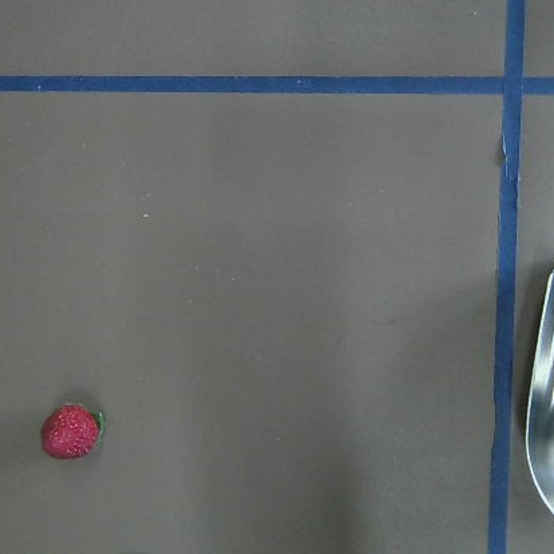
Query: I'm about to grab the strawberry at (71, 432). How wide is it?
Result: The width across the strawberry at (71, 432) works out to 3.5 centimetres.
